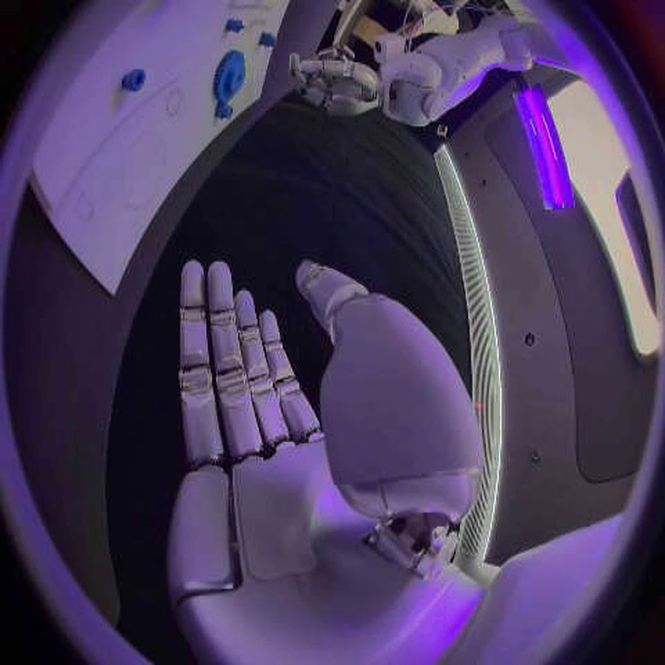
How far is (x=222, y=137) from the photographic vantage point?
22.0cm

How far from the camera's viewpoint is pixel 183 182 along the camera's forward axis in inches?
7.10

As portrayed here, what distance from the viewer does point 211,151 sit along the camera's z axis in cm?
21.2

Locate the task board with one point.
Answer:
[99,166]
